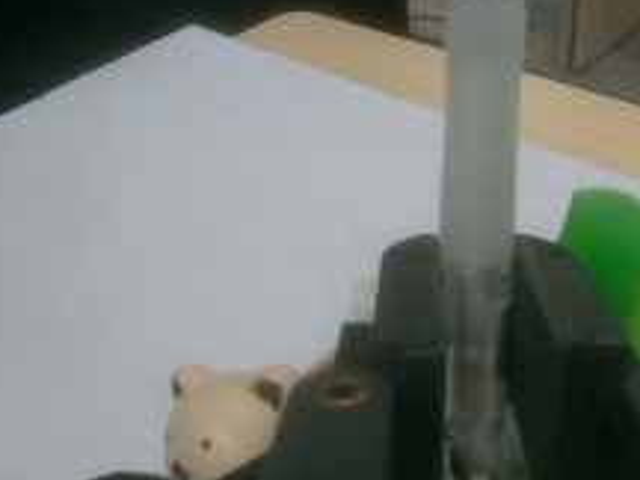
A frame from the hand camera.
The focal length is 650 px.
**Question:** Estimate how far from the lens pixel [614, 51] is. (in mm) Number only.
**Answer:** 1772

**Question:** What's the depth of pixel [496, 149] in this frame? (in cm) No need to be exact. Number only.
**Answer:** 8

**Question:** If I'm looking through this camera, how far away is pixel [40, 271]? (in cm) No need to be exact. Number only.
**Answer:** 31

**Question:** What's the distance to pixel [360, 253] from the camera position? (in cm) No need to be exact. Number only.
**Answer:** 29

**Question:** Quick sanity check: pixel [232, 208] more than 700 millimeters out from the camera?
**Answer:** No

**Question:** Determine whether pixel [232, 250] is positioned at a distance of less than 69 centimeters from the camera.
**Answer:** Yes

